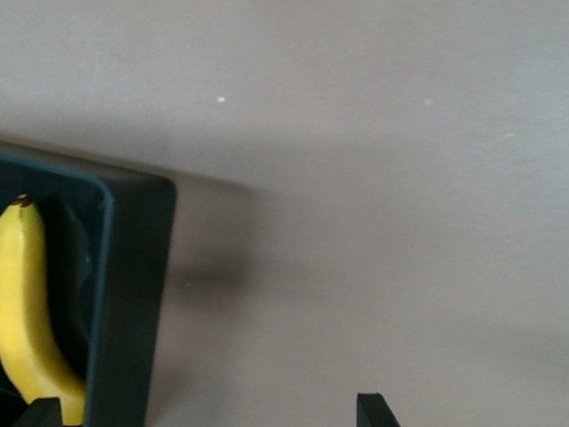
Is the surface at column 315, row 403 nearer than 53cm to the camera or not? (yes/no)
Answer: yes
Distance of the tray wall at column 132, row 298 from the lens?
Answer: roughly 31.2cm
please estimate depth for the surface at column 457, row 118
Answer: roughly 30.8cm
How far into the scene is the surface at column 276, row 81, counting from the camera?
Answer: roughly 33.1cm
